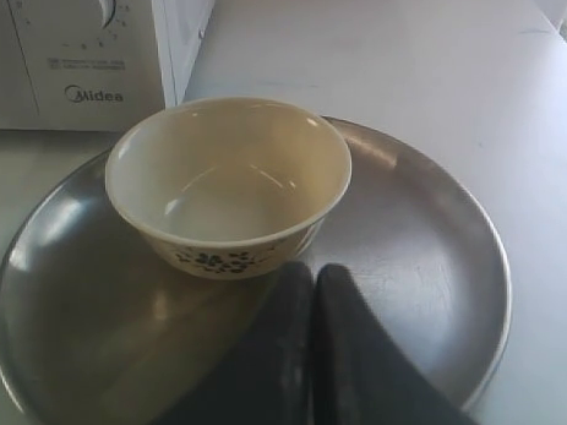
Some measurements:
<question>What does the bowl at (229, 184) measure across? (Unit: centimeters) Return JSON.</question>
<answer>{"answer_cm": 12.4}</answer>
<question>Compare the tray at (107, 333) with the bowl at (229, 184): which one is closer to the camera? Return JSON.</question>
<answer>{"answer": "tray"}</answer>
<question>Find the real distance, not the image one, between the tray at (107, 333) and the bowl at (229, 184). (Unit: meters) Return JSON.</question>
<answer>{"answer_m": 0.122}</answer>
